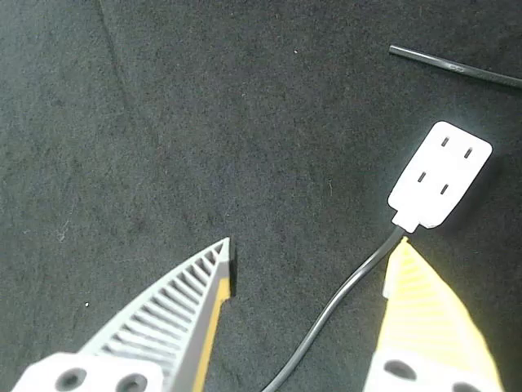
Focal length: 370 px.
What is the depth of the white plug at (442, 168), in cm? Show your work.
Actual span ≈ 5.8 cm
Opposite edges: (403, 228), (467, 132)
Span in pixels = √((467 − 403)² + (228 − 132)²) = 115 px
Distance = focal length × actual span / span in pixels = 370 × 5.8 / 115 = 18.7 cm
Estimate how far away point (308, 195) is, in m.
0.228
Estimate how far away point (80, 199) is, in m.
0.273
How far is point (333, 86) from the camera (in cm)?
23.4
